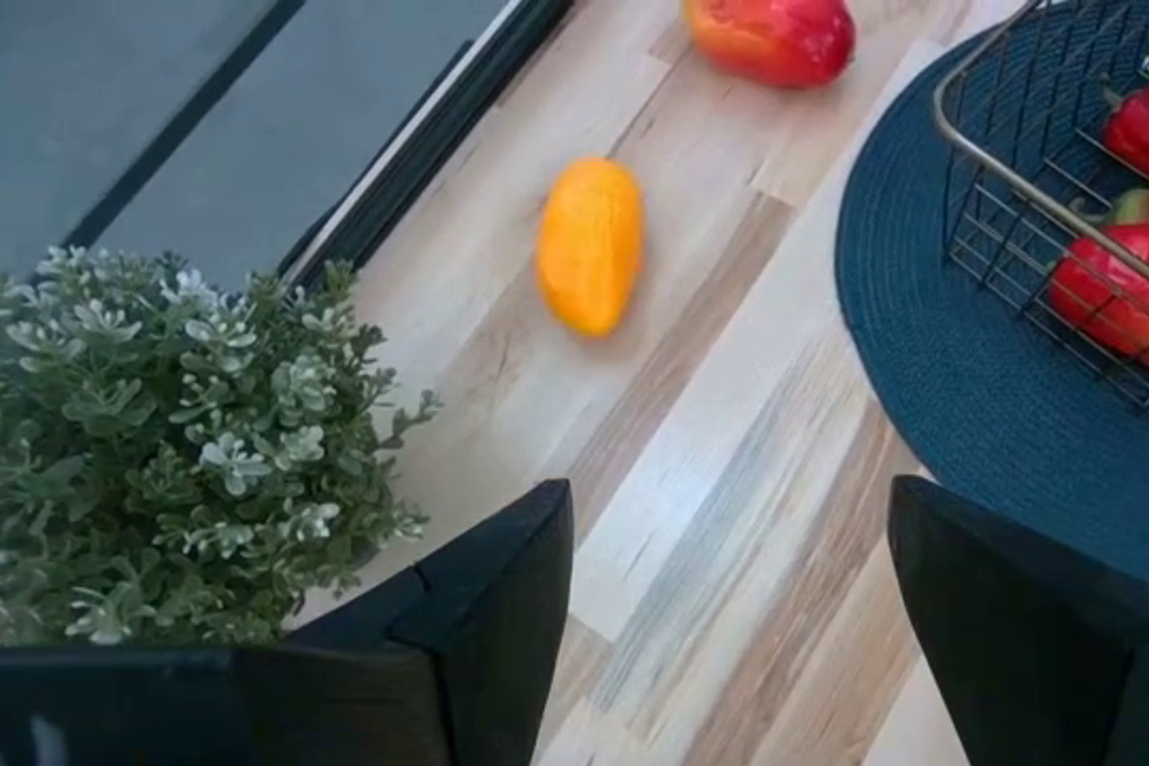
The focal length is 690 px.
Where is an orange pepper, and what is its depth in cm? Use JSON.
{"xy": [590, 215], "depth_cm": 38.4}
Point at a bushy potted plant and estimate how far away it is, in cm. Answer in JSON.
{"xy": [188, 464], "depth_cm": 22.9}
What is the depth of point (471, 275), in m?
0.44
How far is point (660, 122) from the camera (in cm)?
45.6
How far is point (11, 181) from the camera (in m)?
1.69
